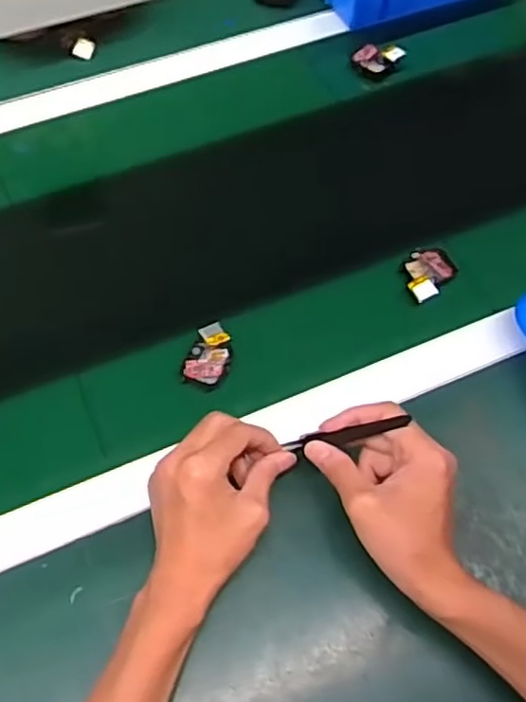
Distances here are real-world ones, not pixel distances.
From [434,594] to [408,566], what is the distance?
24 millimetres

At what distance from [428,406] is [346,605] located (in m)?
0.17

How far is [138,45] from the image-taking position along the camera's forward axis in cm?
76.7

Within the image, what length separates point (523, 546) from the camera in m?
0.50

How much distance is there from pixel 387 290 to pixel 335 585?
0.26 m

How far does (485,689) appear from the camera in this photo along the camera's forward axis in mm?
442

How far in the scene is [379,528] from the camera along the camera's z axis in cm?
43.7

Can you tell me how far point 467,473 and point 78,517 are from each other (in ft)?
1.03

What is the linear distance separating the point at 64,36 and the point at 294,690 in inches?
27.44

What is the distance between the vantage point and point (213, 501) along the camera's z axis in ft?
1.40

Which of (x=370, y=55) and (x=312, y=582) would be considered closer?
(x=312, y=582)

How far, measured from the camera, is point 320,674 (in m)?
0.45

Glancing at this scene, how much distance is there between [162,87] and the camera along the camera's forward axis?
74.5cm

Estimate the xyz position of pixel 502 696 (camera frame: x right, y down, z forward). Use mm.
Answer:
(160, 231, 438)

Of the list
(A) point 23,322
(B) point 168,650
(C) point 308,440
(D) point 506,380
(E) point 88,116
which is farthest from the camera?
(A) point 23,322

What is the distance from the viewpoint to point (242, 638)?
45.3 centimetres

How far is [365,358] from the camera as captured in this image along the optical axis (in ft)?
1.91

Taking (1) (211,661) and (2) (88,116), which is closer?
(1) (211,661)

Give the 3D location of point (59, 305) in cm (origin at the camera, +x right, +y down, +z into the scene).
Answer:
(-29.0, -6.4, 93.9)

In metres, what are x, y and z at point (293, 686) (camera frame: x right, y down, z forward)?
(0.021, 0.228, 0.442)

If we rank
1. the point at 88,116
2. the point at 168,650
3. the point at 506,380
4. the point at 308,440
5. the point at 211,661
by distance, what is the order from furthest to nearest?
1. the point at 88,116
2. the point at 506,380
3. the point at 308,440
4. the point at 211,661
5. the point at 168,650

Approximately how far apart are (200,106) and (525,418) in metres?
0.48

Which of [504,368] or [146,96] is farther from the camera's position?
[146,96]
